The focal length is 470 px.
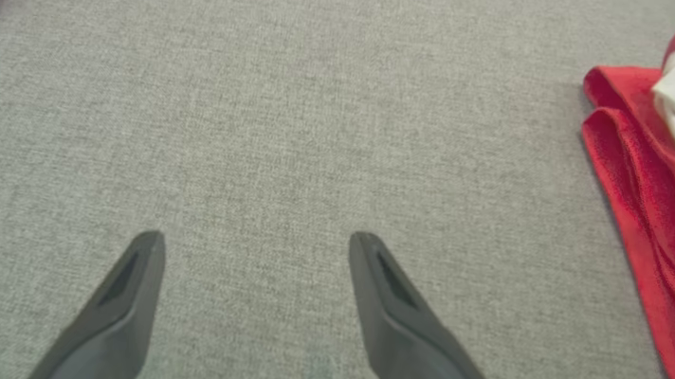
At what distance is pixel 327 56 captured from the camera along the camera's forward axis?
0.672ft

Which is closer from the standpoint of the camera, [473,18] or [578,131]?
[578,131]

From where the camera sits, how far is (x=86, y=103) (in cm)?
15.9

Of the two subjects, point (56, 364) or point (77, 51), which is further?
point (77, 51)

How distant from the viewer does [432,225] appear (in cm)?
15.9

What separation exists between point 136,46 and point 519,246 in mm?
162

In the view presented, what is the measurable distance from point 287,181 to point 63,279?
0.08 m

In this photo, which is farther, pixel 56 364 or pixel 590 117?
pixel 590 117

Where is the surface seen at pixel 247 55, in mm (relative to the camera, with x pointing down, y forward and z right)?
(-56, 194, -37)

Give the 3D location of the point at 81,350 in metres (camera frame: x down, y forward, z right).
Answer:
(0.025, 0.066, -0.040)

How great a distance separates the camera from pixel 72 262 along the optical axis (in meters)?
0.12

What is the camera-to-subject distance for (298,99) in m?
0.18

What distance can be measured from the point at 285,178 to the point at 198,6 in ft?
0.35

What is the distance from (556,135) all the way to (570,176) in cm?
2.1

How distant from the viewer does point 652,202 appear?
0.555ft

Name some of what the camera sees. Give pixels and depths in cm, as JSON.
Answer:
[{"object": "garment", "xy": [671, 275], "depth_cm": 15.6}]

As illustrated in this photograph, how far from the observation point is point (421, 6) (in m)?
0.25

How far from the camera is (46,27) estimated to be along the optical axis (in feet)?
0.60
